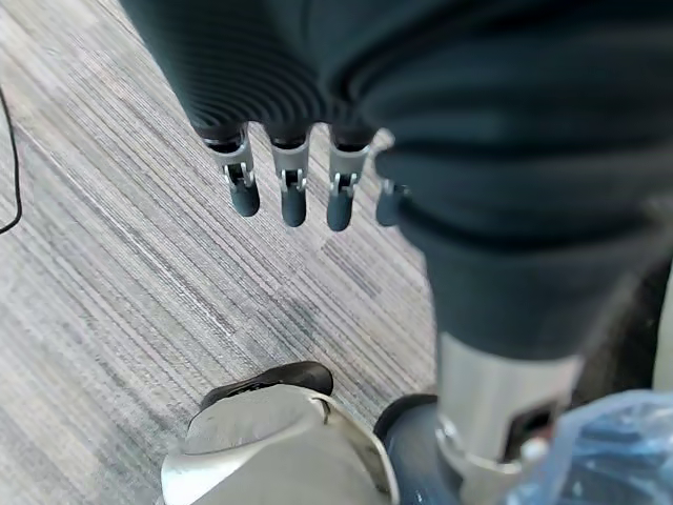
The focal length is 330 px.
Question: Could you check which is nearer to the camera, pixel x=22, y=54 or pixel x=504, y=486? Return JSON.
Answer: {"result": "pixel x=504, y=486"}

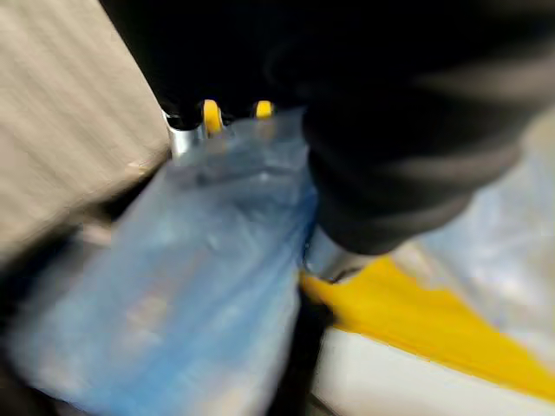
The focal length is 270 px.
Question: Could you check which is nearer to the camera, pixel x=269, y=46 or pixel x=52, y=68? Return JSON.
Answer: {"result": "pixel x=269, y=46"}

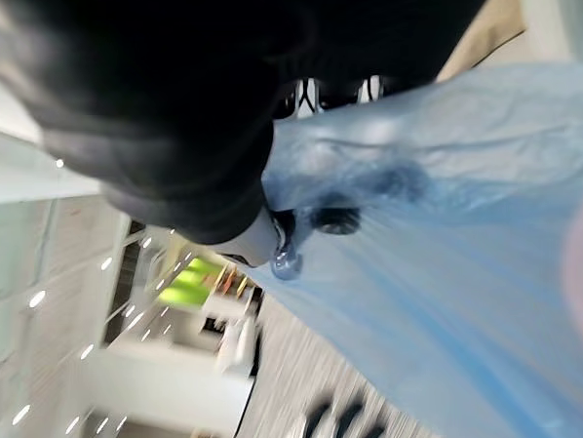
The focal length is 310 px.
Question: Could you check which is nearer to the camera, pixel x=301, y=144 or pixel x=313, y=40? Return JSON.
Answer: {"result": "pixel x=313, y=40"}

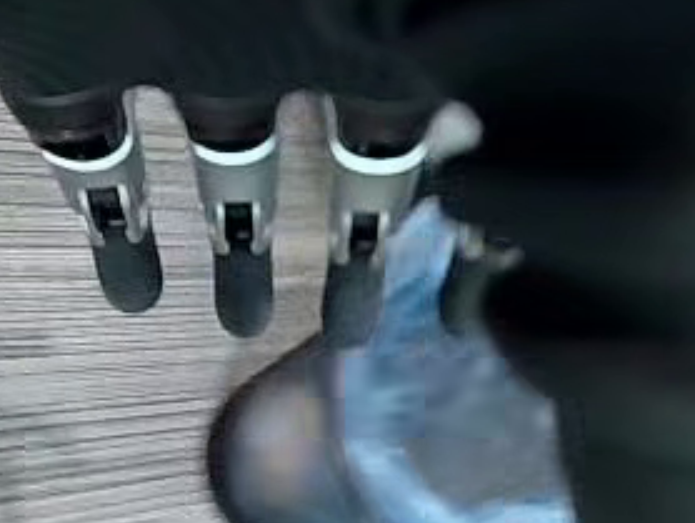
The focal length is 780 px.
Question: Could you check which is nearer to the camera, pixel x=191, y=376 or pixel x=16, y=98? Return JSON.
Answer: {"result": "pixel x=16, y=98"}

